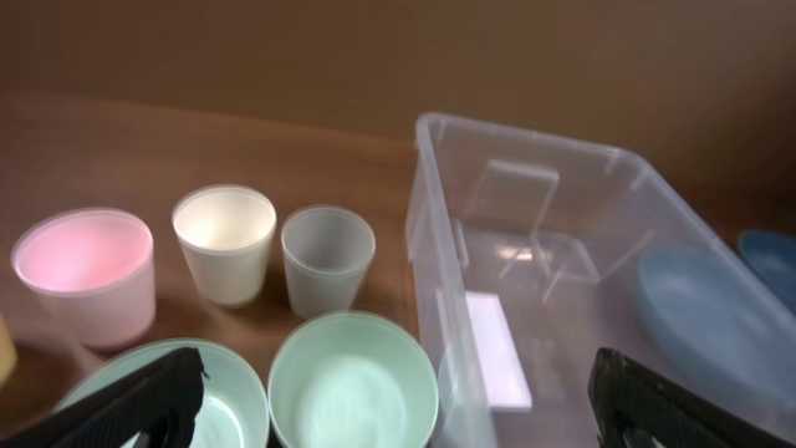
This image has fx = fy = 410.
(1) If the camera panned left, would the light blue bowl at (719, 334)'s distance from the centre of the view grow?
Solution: yes
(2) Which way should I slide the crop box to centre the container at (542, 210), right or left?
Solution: right
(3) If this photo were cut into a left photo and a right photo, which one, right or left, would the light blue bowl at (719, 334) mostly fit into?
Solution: right
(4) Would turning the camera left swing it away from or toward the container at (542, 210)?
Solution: away from
